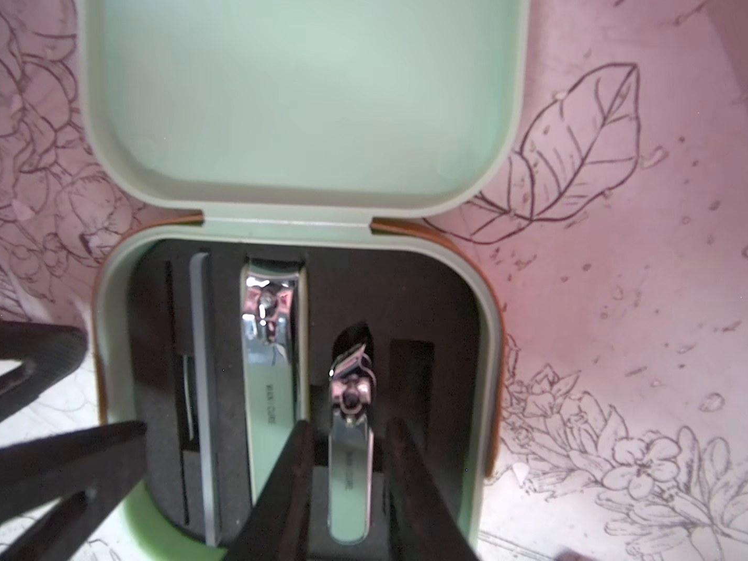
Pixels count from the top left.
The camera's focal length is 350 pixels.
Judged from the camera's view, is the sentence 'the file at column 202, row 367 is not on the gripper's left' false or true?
false
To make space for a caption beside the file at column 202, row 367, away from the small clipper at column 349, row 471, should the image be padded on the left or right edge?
left
